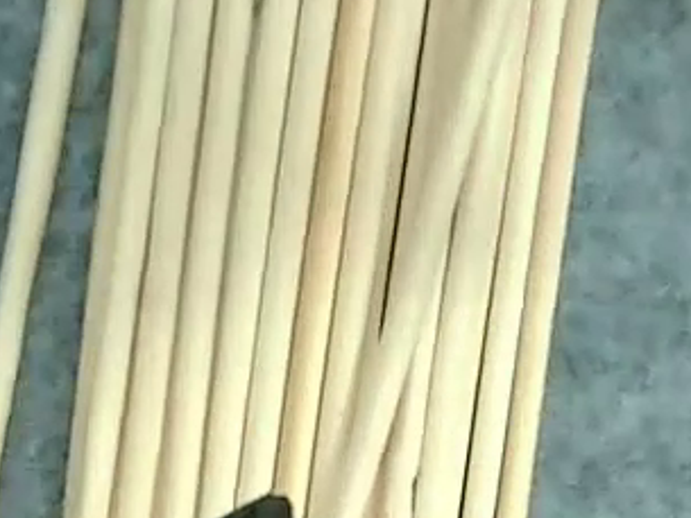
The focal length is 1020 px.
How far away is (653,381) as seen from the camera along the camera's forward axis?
182 millimetres

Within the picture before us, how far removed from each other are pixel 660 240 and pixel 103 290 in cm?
9.8

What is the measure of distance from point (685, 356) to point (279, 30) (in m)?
0.091

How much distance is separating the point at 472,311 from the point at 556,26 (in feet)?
0.167

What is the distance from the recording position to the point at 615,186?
18.0 cm

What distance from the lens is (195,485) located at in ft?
0.579

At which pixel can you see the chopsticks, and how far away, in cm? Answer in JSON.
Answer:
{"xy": [343, 231], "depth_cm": 17.8}

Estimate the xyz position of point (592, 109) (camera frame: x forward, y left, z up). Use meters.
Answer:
(0.180, -0.043, 0.026)

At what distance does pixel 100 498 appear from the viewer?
17.3 cm

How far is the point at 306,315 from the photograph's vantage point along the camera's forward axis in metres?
0.176

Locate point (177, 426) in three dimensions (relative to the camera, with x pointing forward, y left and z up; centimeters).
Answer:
(17.5, 2.9, -2.9)

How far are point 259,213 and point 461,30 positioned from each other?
0.152ft

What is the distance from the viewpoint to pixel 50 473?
0.176 m

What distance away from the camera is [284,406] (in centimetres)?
17.8

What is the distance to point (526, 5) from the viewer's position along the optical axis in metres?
0.179
